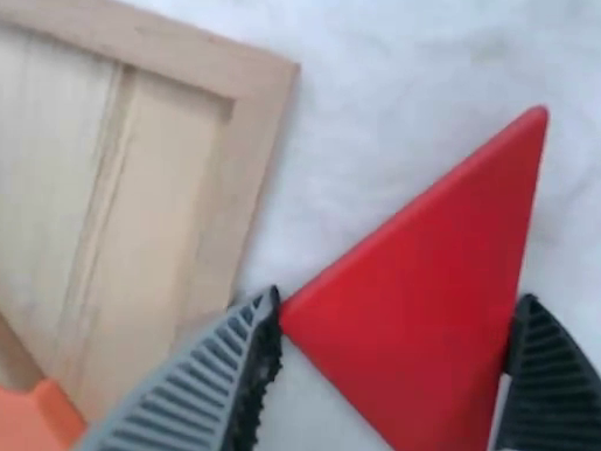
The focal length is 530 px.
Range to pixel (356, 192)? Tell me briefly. Somewhere near 111 millimetres.
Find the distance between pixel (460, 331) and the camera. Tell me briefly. Estimated at 111 millimetres.
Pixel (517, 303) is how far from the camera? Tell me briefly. 112 millimetres from the camera.
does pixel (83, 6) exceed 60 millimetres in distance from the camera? Yes.
